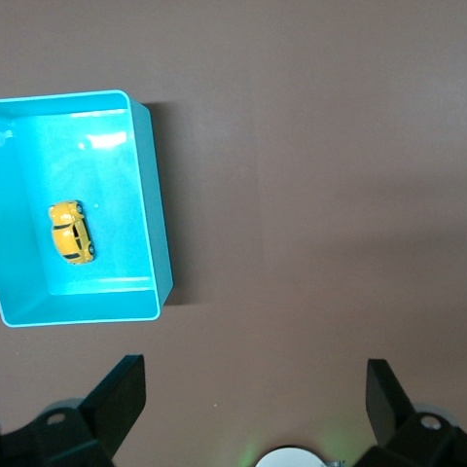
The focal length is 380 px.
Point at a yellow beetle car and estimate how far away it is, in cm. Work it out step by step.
Location: (70, 232)
Opposite edges: (62, 203), (78, 264)
Apparent size = √((78 − 62)² + (264 − 203)²) = 63 px
Real size ≈ 10.2 cm
Distance = focal length × real size / apparent size = 380 × 10.2 / 63 = 61.5 cm
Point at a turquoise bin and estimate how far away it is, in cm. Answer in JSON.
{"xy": [156, 214], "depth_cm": 57.4}
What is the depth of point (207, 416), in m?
0.70
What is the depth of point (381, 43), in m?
0.55
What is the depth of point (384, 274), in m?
0.63
